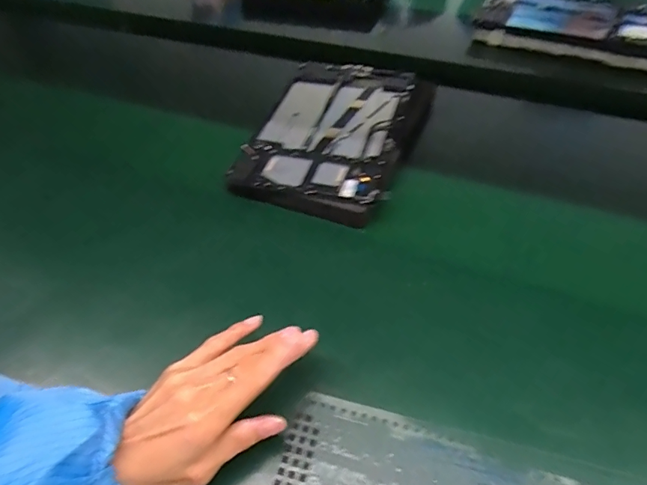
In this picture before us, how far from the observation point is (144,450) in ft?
0.803

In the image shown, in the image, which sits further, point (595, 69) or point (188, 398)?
point (595, 69)

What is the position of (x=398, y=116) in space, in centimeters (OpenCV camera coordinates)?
(8.3, -14.0, 48.8)

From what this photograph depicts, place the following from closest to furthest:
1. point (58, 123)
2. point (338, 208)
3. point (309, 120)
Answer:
point (338, 208) → point (309, 120) → point (58, 123)

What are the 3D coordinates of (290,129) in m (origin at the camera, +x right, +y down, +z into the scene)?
(-0.037, -0.125, 0.484)

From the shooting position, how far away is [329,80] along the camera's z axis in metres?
0.554

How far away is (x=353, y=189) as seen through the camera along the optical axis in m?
0.415

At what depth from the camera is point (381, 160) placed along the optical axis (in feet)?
1.450

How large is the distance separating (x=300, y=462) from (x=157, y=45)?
26.86 inches

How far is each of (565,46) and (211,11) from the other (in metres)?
1.152

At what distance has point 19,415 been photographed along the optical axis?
23.4 centimetres

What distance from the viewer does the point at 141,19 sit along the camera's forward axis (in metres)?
0.658

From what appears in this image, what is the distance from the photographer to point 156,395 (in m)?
0.261

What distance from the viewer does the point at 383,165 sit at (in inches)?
17.39

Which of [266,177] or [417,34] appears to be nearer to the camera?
[266,177]

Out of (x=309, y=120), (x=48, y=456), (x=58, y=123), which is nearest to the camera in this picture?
(x=48, y=456)

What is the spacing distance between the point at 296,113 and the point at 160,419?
357 millimetres

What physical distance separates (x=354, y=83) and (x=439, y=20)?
0.621 metres

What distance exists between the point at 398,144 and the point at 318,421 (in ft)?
0.936

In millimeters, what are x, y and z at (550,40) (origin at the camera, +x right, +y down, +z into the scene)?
(317, -282, 615)

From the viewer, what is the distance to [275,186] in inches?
16.80

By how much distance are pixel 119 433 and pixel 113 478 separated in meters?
0.023

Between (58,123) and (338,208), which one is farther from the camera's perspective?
(58,123)
